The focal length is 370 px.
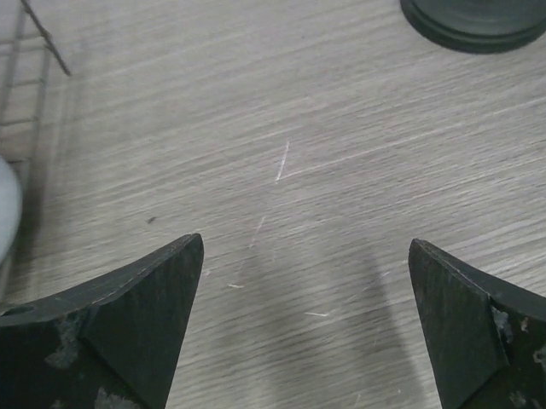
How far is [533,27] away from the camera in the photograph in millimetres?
229

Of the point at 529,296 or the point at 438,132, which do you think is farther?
the point at 438,132

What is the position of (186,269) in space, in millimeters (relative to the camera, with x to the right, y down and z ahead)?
(-31, 24, 140)

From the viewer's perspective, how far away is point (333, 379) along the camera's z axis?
181mm

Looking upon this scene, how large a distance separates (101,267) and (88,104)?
0.126m

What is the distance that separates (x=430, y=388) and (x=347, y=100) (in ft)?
0.582

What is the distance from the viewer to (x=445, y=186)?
20.9cm

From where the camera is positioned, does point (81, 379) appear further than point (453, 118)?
No

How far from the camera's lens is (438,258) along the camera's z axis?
4.48 inches

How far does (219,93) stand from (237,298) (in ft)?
0.471

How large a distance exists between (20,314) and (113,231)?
0.544ft

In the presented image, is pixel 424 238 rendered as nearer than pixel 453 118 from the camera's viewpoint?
Yes

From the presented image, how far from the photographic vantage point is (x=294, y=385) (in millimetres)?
184

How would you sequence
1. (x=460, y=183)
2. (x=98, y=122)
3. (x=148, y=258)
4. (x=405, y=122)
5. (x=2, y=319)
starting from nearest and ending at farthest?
(x=2, y=319) → (x=148, y=258) → (x=460, y=183) → (x=405, y=122) → (x=98, y=122)

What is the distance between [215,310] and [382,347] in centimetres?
9.1

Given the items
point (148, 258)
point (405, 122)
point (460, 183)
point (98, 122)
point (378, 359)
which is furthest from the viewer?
point (98, 122)

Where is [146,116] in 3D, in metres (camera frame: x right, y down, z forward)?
(-0.087, -0.062, 0.266)

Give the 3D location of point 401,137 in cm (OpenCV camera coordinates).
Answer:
(8.1, -4.2, 22.6)

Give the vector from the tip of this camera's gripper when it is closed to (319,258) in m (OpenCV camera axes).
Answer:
(0.014, 0.013, 0.057)

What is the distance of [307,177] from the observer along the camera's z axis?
22.7 cm

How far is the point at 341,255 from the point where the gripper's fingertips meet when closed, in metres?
0.063

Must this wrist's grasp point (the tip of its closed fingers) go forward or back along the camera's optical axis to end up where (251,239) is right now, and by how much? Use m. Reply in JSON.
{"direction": "forward", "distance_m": 0.069}

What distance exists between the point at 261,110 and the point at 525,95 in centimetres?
17.3

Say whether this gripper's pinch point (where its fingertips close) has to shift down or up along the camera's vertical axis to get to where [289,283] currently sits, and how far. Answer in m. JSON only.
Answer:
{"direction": "down", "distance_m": 0.026}

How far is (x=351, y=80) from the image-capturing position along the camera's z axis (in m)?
0.249

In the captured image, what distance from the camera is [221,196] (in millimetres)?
232

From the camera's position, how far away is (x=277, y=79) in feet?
0.853
